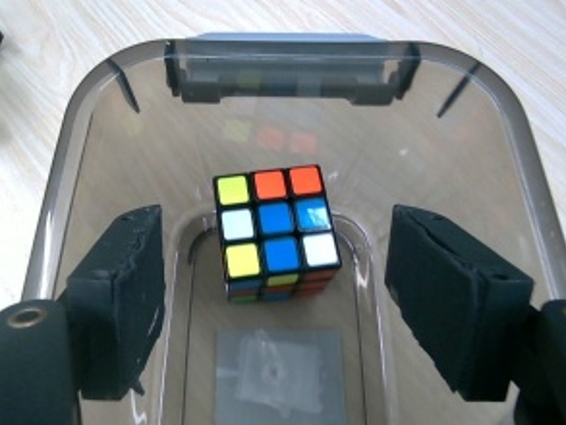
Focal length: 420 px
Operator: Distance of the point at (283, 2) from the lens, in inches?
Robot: 13.4
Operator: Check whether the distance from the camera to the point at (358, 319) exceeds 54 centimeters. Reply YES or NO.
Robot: NO.
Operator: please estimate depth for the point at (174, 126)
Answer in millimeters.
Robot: 189
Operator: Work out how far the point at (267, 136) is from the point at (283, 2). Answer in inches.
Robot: 7.4
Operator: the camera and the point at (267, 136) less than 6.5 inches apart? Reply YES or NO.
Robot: NO.
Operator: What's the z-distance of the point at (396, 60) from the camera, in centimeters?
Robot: 16.5
